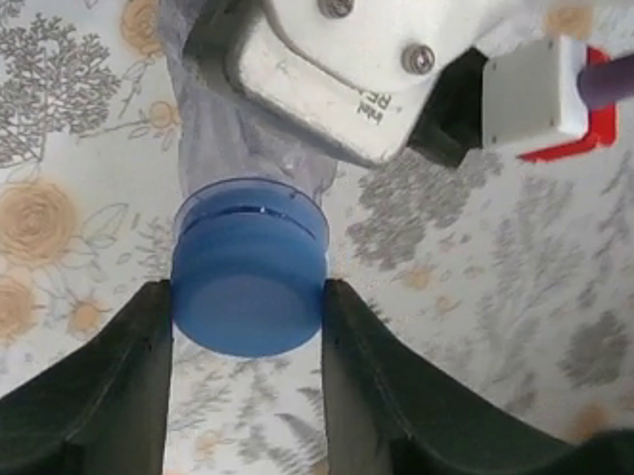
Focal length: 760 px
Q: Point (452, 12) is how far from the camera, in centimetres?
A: It's roughly 13.6 centimetres from the lens.
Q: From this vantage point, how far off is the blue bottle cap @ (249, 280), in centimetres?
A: 14.3 centimetres, roughly.
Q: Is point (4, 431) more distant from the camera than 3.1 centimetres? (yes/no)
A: yes
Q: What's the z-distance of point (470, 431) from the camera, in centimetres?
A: Roughly 7.8 centimetres.
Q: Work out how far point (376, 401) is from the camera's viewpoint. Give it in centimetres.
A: It's roughly 8.9 centimetres from the lens.
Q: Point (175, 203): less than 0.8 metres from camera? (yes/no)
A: yes
